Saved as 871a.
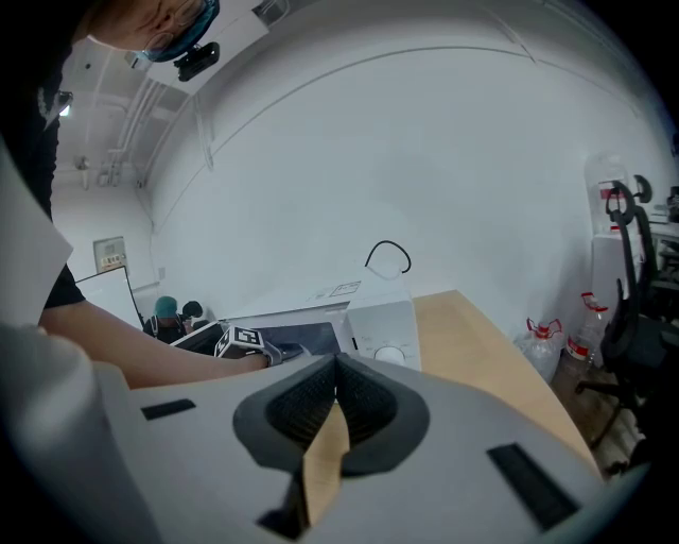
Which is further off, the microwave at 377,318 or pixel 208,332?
Pixel 208,332 is the farther one.
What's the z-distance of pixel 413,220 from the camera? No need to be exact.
The camera is 25 inches from pixel 413,220.
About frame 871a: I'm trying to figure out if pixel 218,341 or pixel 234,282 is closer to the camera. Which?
Pixel 218,341 is in front.
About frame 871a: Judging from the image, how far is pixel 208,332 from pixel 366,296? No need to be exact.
About 14 inches, straight-line.
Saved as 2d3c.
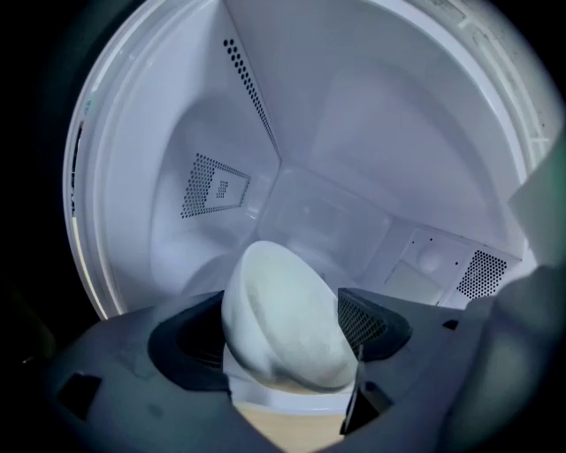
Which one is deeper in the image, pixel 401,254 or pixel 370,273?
That's pixel 370,273.
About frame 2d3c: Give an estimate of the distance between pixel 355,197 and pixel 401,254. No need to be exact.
Roughly 6 inches.
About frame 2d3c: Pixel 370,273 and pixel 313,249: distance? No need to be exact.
Straight line: 5 inches.
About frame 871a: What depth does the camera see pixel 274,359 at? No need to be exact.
I'd estimate 11 inches.
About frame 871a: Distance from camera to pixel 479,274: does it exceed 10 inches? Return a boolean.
True
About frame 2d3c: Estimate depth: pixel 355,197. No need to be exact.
Somewhere near 10 inches.
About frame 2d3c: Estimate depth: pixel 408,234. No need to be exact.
The camera is 8 inches from pixel 408,234.
